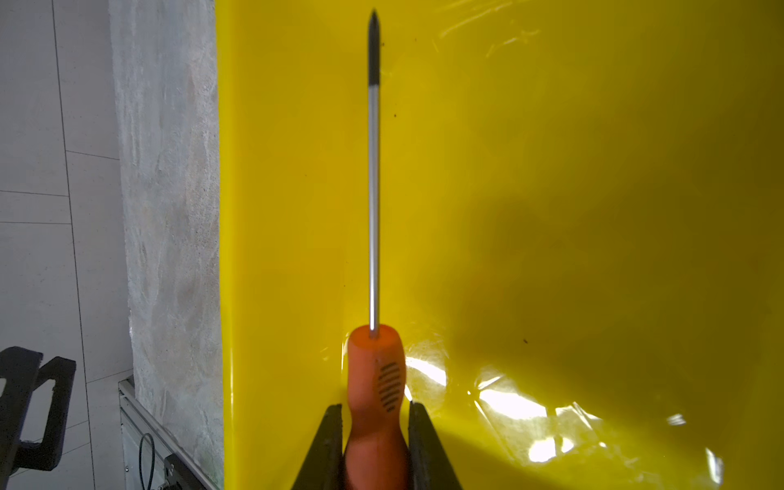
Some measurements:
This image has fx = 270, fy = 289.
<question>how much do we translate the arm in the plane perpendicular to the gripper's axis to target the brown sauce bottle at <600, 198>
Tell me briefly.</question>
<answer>I can't spot any brown sauce bottle.</answer>
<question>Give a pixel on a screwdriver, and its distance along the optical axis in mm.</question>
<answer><375, 377>, 75 mm</answer>
